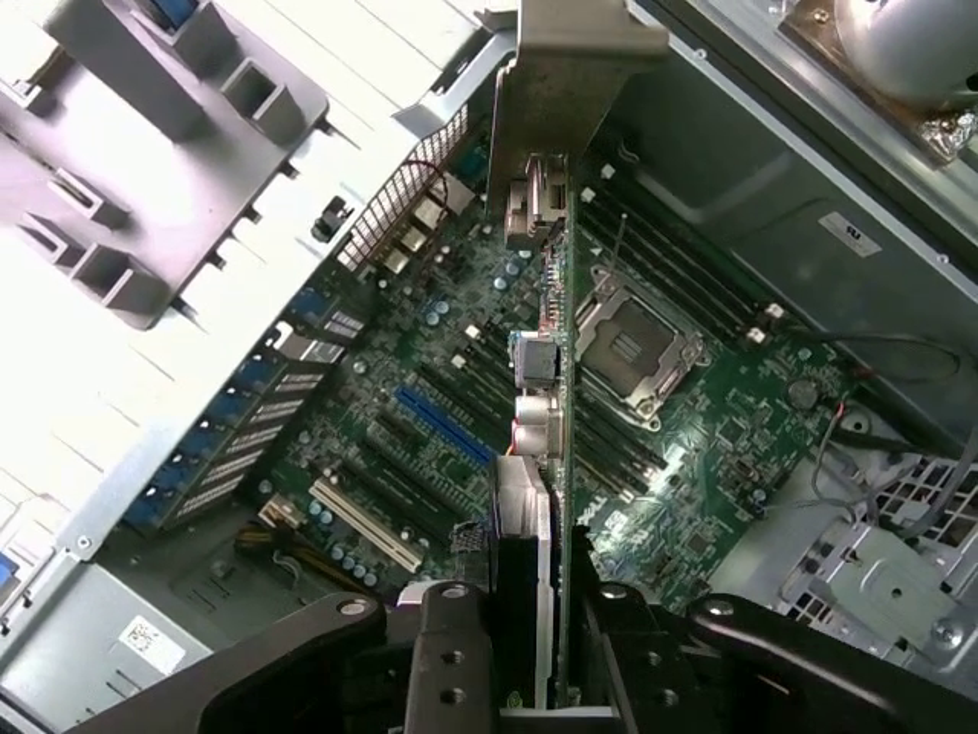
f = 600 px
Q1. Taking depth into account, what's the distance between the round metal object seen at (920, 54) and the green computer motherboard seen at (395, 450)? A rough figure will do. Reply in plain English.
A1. About 44 centimetres, straight-line.

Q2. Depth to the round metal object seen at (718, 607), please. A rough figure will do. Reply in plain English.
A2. The depth is 11 centimetres.

